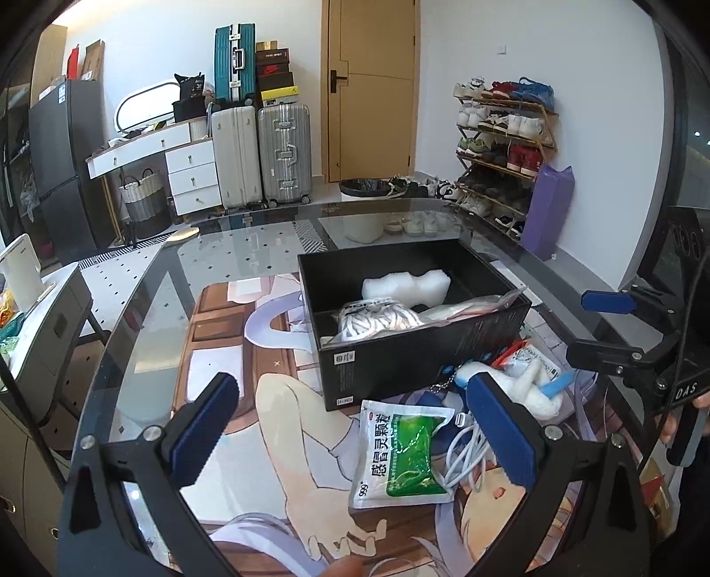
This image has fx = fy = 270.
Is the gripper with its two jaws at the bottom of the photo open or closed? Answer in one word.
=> Open
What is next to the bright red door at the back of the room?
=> The door at the back is tan rather than red, and suitcases stand to its left.
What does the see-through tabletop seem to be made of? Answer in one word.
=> Glass
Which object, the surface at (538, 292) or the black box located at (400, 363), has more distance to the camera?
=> surface at (538, 292)
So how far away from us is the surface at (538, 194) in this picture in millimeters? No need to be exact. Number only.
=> 1121
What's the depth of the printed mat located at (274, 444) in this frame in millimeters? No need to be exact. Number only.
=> 174
